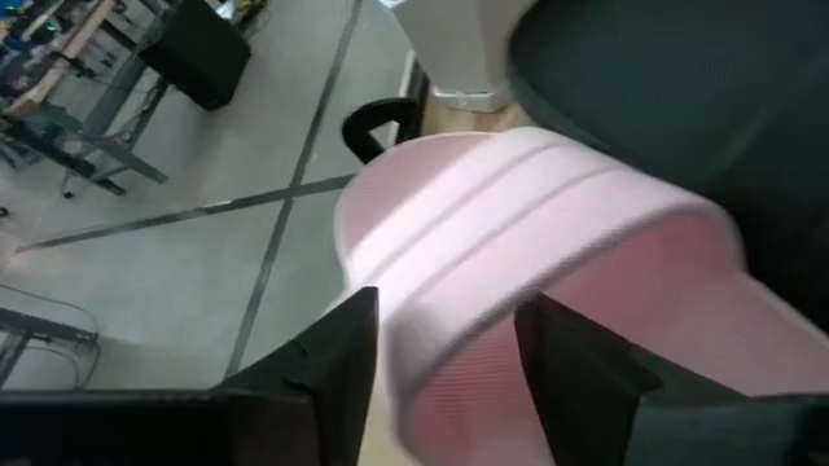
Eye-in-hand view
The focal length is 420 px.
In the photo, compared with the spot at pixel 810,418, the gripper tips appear higher.
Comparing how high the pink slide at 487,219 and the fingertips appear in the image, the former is higher.
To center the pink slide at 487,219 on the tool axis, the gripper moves 9mm to the right and 20mm up.
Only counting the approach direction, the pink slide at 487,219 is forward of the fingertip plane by 14mm.
